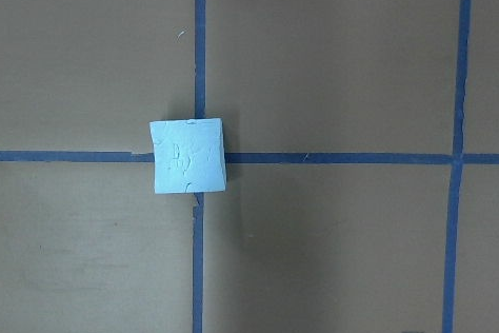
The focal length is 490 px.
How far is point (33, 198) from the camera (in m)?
0.463
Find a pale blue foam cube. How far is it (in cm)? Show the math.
Location: (188, 145)
Endpoints: (186, 120), (190, 192)
Apparent size = √((190 - 186)² + (192 - 120)²) = 72 px
True size ≈ 5.8 cm
Depth = focal length × true size / apparent size = 490 × 5.8 / 72 = 39.5 cm
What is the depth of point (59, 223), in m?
0.465
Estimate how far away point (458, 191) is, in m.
0.454
